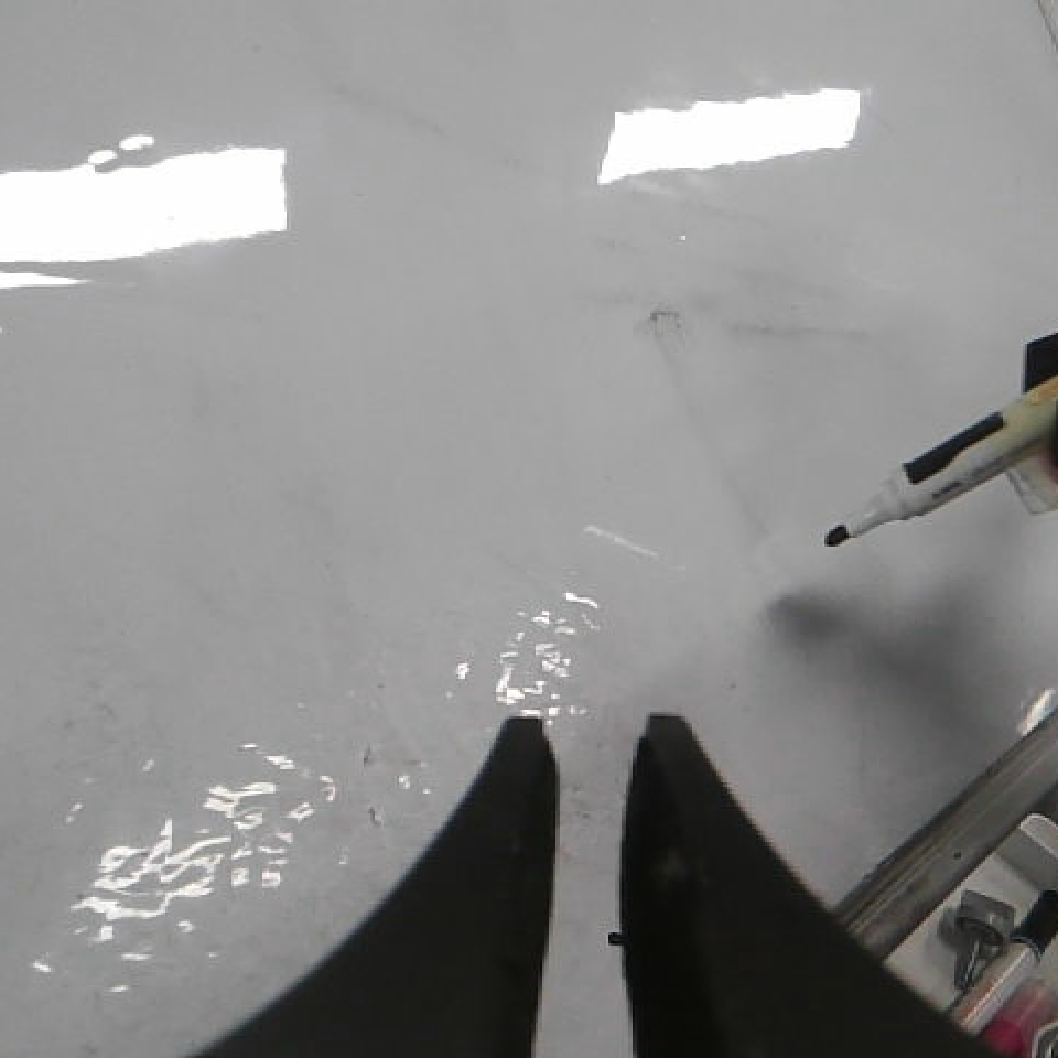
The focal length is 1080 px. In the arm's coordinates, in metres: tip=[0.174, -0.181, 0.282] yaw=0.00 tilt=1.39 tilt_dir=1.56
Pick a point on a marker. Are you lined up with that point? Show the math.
Marker: at (984, 452)
Where the gripper would land if it went straight down: (586, 847)
Gap right in the image ≈ 0.112 m
Gap up in the image ≈ 0.176 m
Image right, in the arm's axes = (cos(yaw), sin(yaw)) = (cos(0.00), sin(0.00)) = (1.000, 0.000)
Image up, in the arm's axes = (-sin(yaw), cos(yaw)) = (0.000, 1.000)
Move = gap right × image right + gap up × image up = 0.112 × (1.000, 0.000) + 0.176 × (0.000, 1.000) = (0.112, 0.176) m
Target = tip + move = (0.174, -0.181) + (0.112, 0.176) = (0.286, -0.005) m
Distance to move = √(0.112² + 0.176²) = 0.209 m
Lined up (within 0.02 m)? 0.209 ≥ 0.02, so no
